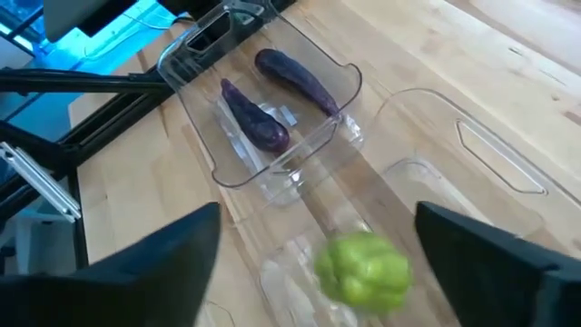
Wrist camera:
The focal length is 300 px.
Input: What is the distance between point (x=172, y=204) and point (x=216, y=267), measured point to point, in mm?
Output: The distance is about 122 mm.
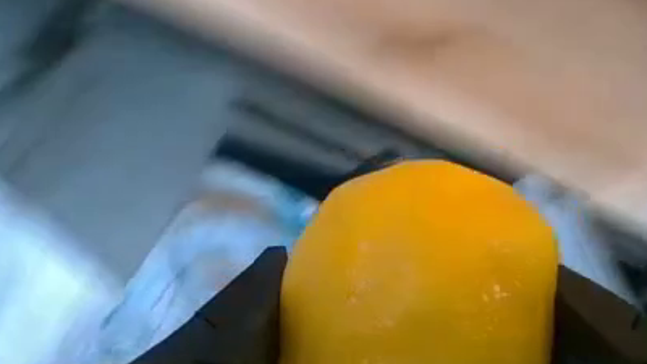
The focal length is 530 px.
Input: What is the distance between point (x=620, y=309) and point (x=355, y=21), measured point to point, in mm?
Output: The distance is about 132 mm.
